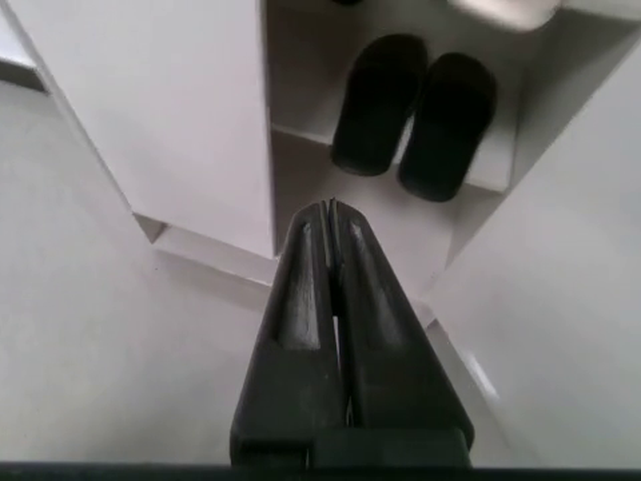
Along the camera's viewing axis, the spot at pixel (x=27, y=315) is 850mm out.
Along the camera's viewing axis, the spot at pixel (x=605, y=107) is 343mm out.
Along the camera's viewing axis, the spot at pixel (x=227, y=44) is 386mm out.
